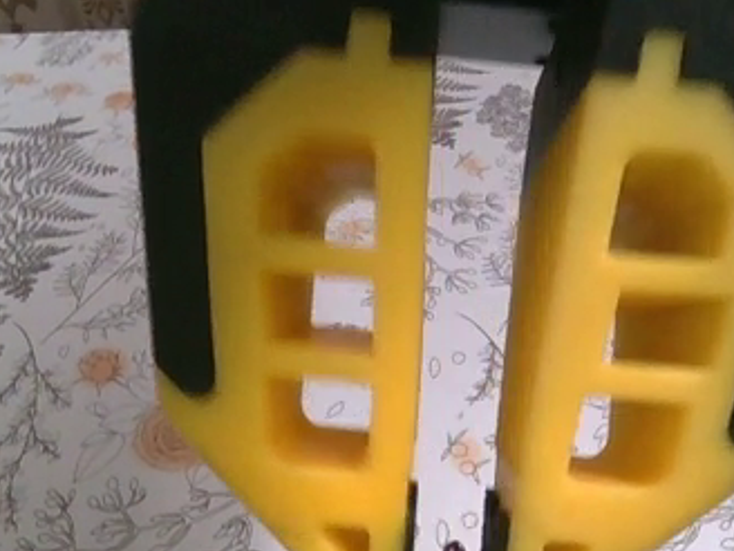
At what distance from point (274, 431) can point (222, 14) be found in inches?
1.57

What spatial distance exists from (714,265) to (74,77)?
1.812 feet

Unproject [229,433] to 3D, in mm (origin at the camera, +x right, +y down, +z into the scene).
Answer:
(-14, 16, 88)

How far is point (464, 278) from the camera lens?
0.403 metres

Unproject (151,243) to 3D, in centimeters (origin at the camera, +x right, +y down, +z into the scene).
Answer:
(-2.0, -0.3, 8.3)

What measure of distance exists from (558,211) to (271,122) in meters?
0.027

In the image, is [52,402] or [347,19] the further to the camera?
[52,402]

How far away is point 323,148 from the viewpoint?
0.083 meters

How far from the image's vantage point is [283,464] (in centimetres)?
8.9

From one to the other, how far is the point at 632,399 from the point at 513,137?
40.5 cm

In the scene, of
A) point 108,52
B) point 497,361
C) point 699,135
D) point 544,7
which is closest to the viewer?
point 699,135

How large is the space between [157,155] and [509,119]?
435 mm

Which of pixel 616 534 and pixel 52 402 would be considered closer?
pixel 616 534

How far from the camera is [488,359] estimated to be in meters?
0.364

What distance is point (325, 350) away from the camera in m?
0.086

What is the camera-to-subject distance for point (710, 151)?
77 mm

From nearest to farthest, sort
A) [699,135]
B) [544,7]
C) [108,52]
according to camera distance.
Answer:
1. [699,135]
2. [544,7]
3. [108,52]

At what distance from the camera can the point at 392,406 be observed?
0.086m

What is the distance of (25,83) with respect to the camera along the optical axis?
0.573 m

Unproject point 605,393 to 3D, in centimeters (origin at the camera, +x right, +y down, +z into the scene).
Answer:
(2.3, 1.2, 8.4)

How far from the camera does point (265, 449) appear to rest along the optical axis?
88mm

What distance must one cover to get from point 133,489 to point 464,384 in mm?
136

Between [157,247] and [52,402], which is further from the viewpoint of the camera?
[52,402]
